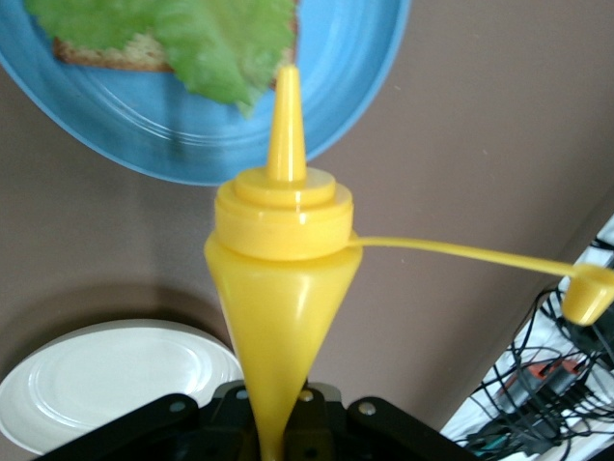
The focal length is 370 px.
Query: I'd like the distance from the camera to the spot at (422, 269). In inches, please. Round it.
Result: Around 14 in
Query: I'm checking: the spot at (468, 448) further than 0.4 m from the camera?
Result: Yes
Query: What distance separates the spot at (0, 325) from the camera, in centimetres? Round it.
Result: Around 27 cm
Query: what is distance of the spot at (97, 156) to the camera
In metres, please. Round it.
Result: Around 0.22 m
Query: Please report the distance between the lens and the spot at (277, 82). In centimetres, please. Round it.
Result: Around 10 cm
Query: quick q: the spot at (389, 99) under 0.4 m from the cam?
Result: Yes
